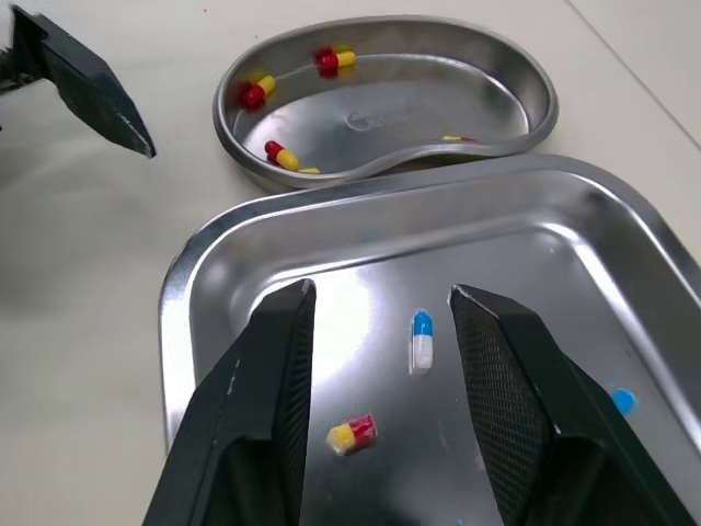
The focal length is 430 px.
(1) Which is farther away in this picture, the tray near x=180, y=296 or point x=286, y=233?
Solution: Point x=286, y=233 is the more distant one.
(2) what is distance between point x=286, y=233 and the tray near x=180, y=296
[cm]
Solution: About 5.2 cm apart.
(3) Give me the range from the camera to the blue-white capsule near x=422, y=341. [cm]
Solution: Its depth is about 16.7 cm.
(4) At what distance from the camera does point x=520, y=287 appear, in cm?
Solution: Roughly 18.9 cm.
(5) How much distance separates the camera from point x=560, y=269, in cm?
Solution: 19.5 cm from the camera.
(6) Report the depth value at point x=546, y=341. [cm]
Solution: The depth is 7.0 cm.
